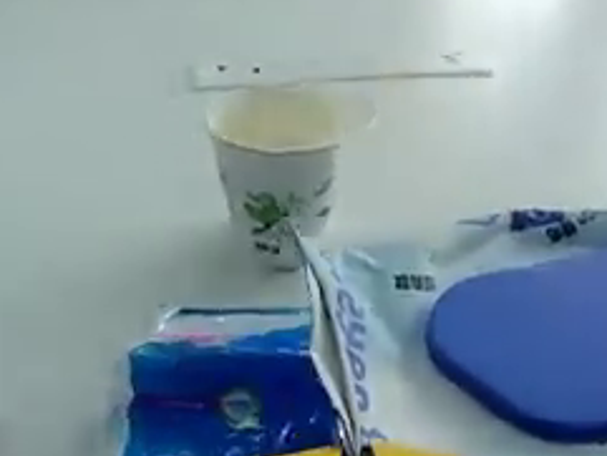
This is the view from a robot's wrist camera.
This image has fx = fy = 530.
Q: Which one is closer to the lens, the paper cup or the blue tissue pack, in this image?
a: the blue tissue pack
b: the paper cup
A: a: the blue tissue pack
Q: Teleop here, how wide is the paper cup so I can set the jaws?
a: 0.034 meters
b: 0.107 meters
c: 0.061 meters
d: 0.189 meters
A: c: 0.061 meters
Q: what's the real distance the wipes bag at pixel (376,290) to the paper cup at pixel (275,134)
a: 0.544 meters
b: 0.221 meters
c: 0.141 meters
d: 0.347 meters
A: c: 0.141 meters
